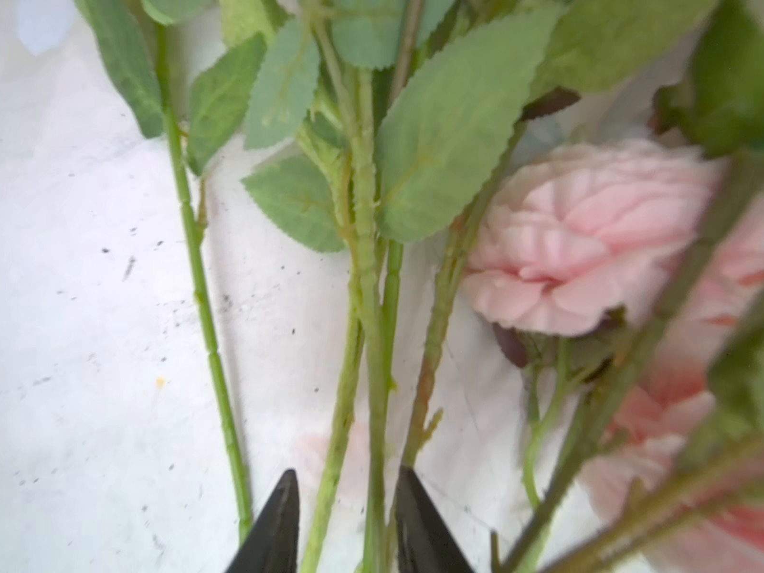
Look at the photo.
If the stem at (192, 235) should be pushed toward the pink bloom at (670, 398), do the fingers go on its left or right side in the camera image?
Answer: left
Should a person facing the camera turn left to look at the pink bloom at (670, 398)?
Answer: yes
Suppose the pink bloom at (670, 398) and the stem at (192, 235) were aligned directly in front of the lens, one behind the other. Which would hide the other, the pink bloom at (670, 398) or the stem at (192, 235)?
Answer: the pink bloom
